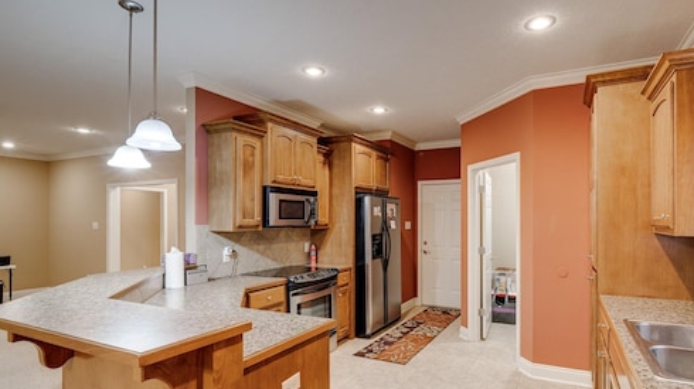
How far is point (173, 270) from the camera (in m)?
2.809
